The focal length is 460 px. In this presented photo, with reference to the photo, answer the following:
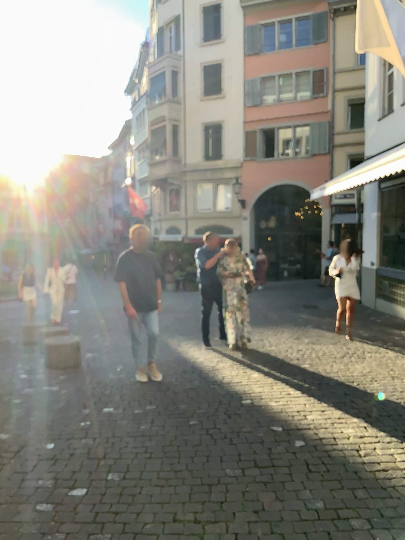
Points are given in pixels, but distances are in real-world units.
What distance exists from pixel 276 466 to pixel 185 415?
3.99ft

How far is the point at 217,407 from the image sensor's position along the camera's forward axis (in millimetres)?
4234

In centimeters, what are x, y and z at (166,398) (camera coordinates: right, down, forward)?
(-35, 133, 452)

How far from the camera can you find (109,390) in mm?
4801

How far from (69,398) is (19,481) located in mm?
1639

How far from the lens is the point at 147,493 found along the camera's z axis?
2.70 m

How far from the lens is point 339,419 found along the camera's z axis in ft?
12.5

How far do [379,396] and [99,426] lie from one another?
8.71 ft

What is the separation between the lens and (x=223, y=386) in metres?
4.90

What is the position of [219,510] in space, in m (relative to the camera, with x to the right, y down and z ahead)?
(0.10, 1.36, 2.51)

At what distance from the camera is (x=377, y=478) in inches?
110

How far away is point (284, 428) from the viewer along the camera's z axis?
12.0 ft

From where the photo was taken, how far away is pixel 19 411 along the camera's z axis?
4117mm

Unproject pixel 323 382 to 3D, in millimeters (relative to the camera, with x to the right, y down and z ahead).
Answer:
(1309, 1272, 4930)

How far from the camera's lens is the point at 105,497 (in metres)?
2.66
